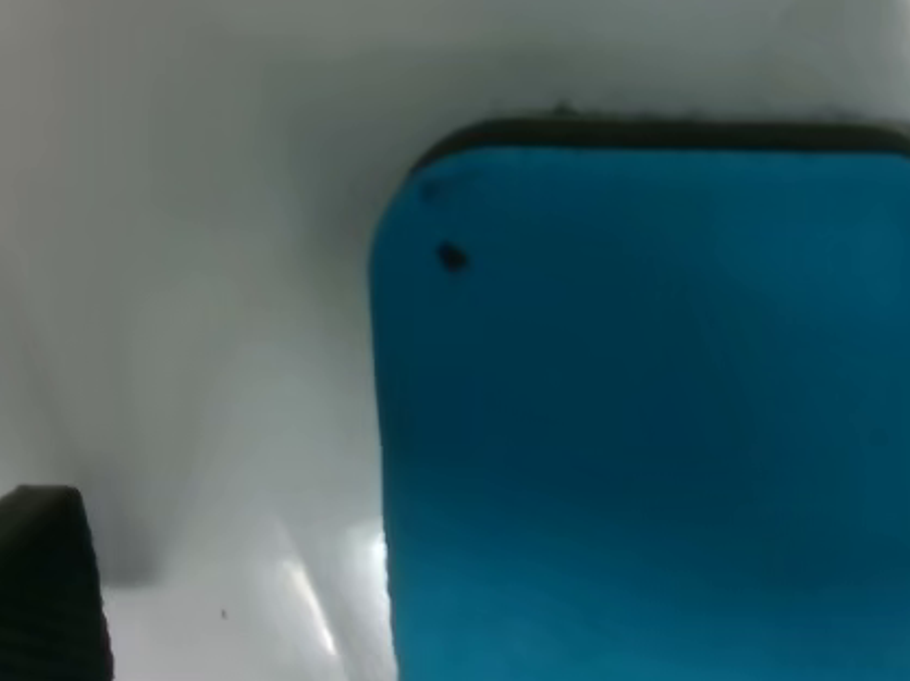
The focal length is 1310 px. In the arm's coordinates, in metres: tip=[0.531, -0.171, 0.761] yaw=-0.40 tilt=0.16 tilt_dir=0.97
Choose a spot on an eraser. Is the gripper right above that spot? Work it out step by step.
Eraser: at (678, 471)
Spot straight below the gripper: (669, 616)
Error right in the picture: about 0.000 m
Error up in the picture: about 0.017 m
Picture right, in the arm's axes = (cos(yaw), sin(yaw)) = (cos(-0.40), sin(-0.40)) = (0.921, -0.389)
Picture up, in the arm's axes = (-sin(yaw), cos(yaw)) = (0.389, 0.921)
Move = error right * picture right + error up * picture up = 0.000 * (0.921, -0.389) + 0.017 * (0.389, 0.921) = (0.007, 0.016) m
Target = tip + move = (0.531, -0.171) + (0.007, 0.016) = (0.538, -0.155) m
Length of the move = sqrt(0.007^2 + 0.016^2) = 0.017 m
Lined up (within 0.02 m)? 0.017 < 0.02, so yes
